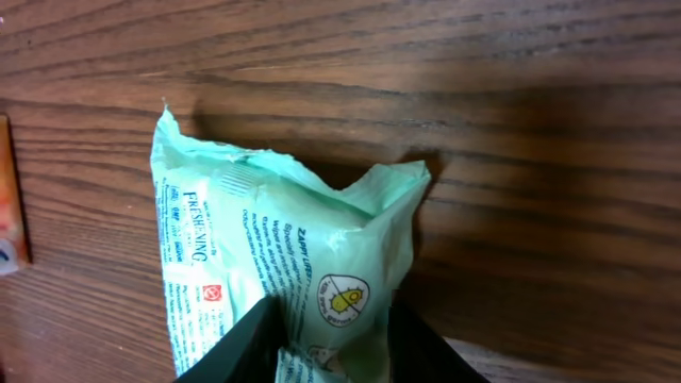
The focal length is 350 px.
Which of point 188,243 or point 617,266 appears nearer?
point 617,266

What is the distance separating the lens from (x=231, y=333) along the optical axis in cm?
7.1

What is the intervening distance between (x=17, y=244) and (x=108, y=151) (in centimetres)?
7.8

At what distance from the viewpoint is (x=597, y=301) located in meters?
0.080

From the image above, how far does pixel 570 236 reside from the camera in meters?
0.079

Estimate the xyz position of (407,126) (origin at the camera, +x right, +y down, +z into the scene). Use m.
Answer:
(0.018, -0.016, 0.088)

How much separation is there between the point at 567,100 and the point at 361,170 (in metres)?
0.050

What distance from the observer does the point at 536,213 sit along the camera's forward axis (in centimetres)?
8.1

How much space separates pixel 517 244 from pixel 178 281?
9.6cm

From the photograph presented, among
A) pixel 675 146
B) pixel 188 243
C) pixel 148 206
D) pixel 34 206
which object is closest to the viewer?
pixel 675 146

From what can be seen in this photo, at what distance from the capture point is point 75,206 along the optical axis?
0.145 meters

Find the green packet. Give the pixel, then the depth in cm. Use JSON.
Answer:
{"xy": [266, 245], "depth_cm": 8.9}

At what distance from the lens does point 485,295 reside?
89 mm

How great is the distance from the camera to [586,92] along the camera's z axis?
0.072 m

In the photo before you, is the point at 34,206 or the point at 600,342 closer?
the point at 600,342

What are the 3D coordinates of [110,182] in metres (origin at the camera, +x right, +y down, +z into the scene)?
(-0.089, -0.003, 0.134)

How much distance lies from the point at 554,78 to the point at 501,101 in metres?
0.011

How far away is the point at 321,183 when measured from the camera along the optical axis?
3.57 inches
